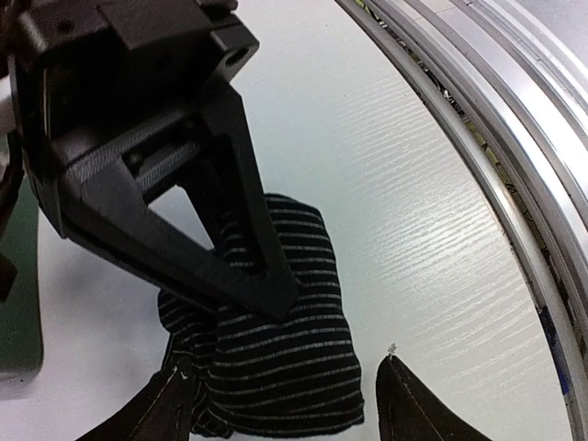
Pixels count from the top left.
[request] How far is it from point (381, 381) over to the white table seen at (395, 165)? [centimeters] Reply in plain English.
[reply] distance from point (381, 381) to the white table seen at (395, 165) is roughly 10.8cm
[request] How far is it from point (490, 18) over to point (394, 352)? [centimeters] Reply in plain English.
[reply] distance from point (490, 18) to point (394, 352) is roughly 21.4cm
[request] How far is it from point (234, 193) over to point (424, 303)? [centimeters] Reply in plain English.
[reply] distance from point (234, 193) to point (424, 303) is roughly 9.8cm
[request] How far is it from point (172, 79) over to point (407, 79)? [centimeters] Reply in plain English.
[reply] distance from point (172, 79) to point (407, 79) is roughly 15.1cm
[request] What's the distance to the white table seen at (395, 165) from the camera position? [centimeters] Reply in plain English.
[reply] The camera is separated from the white table seen at (395, 165) by 15.6cm.
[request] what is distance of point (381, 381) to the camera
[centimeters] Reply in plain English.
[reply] Point (381, 381) sits 8.8cm from the camera.
